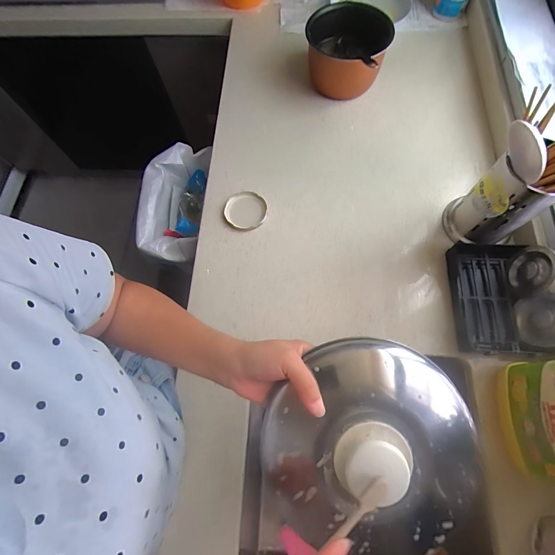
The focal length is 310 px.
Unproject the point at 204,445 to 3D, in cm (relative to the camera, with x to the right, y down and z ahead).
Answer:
(-11.0, 25.3, 46.7)

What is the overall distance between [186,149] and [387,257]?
52.9cm

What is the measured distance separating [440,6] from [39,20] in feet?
3.625

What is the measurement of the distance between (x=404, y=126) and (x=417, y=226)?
258 mm

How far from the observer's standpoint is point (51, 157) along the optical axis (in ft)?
4.627

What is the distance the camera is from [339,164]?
644 millimetres

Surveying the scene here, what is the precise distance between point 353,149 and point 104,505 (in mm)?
682

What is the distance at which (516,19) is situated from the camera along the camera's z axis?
0.692 m

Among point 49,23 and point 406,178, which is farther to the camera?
point 49,23

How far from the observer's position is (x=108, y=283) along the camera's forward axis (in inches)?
13.06

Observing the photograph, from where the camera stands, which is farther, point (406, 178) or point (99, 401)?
point (406, 178)

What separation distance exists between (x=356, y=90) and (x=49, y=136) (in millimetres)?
1305

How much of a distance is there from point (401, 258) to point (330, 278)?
0.140 meters

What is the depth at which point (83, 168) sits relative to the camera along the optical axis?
1479mm

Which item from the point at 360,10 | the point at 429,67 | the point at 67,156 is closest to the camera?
the point at 360,10

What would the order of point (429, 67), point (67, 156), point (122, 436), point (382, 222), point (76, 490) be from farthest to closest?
point (67, 156) > point (429, 67) > point (382, 222) > point (122, 436) > point (76, 490)

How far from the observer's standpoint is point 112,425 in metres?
0.231

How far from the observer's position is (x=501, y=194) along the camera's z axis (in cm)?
45.0

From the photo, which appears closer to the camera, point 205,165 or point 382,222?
point 382,222

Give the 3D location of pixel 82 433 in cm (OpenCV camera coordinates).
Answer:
(-13.5, 10.8, 21.6)

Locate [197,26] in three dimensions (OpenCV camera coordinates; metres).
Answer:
(-0.223, -0.702, 0.861)

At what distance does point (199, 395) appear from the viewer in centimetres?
49.8

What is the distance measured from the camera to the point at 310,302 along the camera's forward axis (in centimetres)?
54.5
